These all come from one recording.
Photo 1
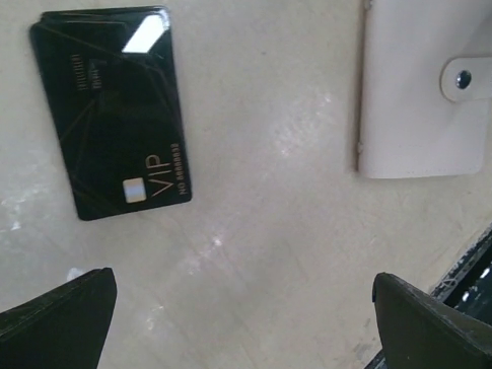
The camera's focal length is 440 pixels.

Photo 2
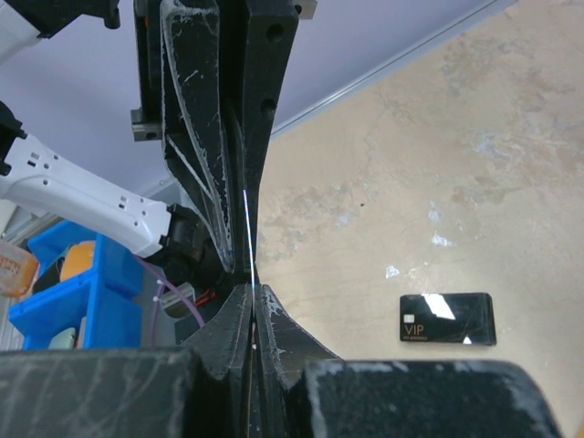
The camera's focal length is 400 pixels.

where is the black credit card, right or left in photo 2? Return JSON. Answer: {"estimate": "right"}
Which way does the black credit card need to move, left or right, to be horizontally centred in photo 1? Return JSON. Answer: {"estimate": "right"}
